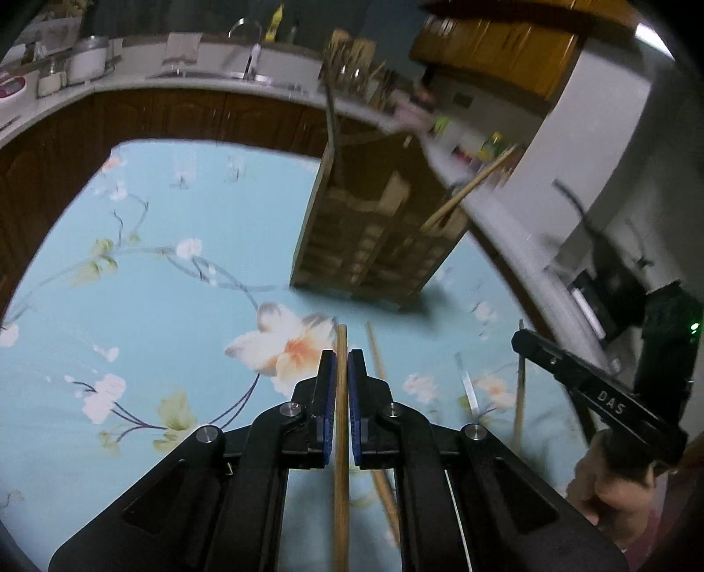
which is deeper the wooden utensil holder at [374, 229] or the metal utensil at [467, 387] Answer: The metal utensil lies farther out.
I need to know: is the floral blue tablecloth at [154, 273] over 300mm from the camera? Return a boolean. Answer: False
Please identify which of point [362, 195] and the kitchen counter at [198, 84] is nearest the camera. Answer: Point [362, 195] is in front.
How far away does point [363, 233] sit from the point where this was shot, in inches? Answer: It's roughly 9.4in from the lens.
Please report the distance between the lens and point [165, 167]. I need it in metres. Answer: Around 0.355m.
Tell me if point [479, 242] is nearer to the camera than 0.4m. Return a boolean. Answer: False
